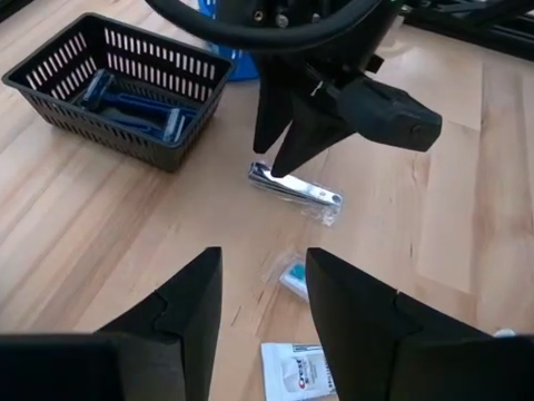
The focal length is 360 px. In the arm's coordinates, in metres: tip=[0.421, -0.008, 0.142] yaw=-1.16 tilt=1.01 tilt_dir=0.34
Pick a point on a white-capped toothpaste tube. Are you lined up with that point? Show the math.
White-capped toothpaste tube: pixel (295, 368)
Spot straight below the gripper: (225, 374)
Error right in the picture ≈ 0.043 m
Error up in the picture ≈ 0.003 m
Picture right, in the arm's axes = (cos(yaw), sin(yaw)) = (cos(-1.16), sin(-1.16)) = (0.399, -0.917)
Picture up, in the arm's axes = (-sin(yaw), cos(yaw)) = (0.917, 0.399)
Move = error right × picture right + error up × picture up = 0.043 × (0.399, -0.917) + 0.003 × (0.917, 0.399) = (0.020, -0.038) m
Goal = tip + move = (0.421, -0.008) + (0.020, -0.038) = (0.441, -0.046) m
Length of the move = √(0.020² + (-0.038)²) = 0.043 m
Lined up (within 0.02 m)? 0.043 ≥ 0.02, so no
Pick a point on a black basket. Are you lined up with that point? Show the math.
Black basket: pixel (167, 71)
Spot straight below the gripper: (225, 374)
Error right in the picture ≈ -0.062 m
Error up in the picture ≈ 0.254 m
Picture right, in the arm's axes = (cos(yaw), sin(yaw)) = (cos(-1.16), sin(-1.16)) = (0.399, -0.917)
Picture up, in the arm's axes = (-sin(yaw), cos(yaw)) = (0.917, 0.399)
Move = error right × picture right + error up × picture up = -0.062 × (0.399, -0.917) + 0.254 × (0.917, 0.399) = (0.208, 0.158) m
Goal = tip + move = (0.421, -0.008) + (0.208, 0.158) = (0.629, 0.150) m
Length of the move = √(0.208² + 0.158²) = 0.261 m
Lined up (within 0.02 m)? 0.261 ≥ 0.02, so no
